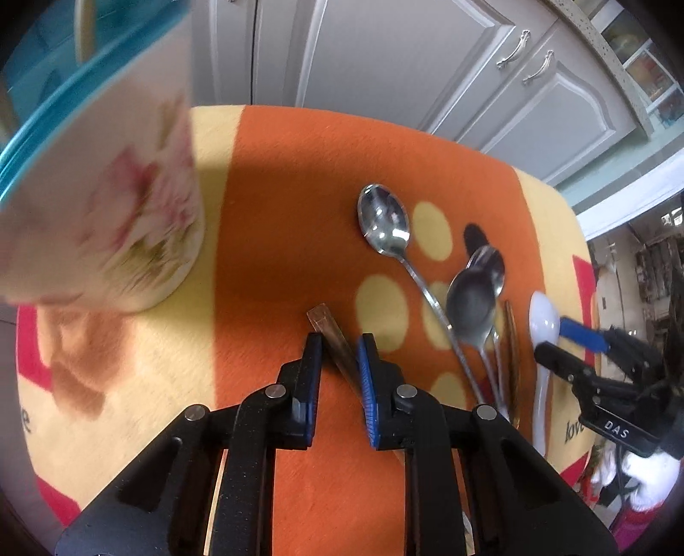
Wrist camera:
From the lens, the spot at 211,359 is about 12 cm away.
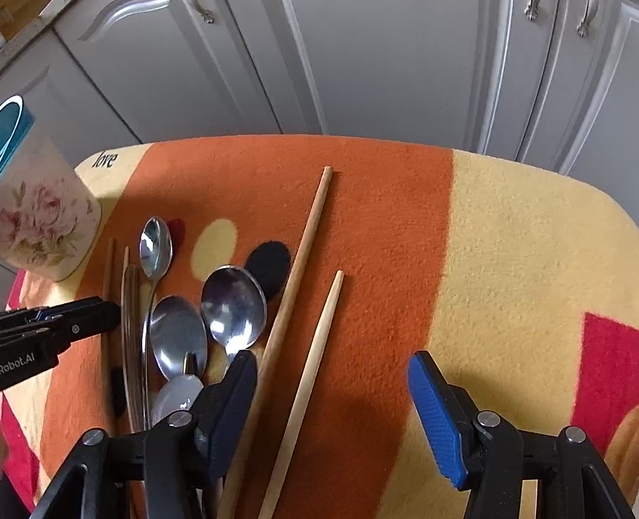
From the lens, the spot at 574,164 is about 39 cm away.
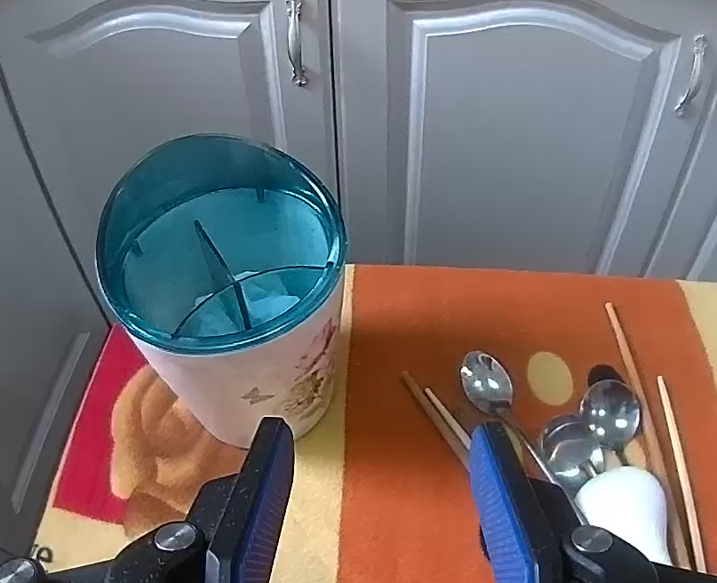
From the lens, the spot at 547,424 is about 30 cm away.
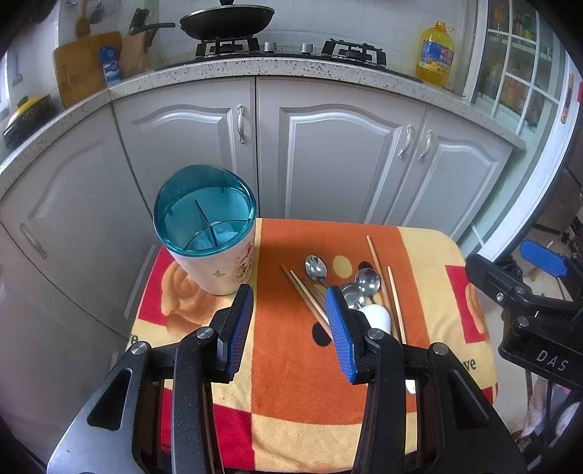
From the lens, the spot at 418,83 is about 39 cm away.
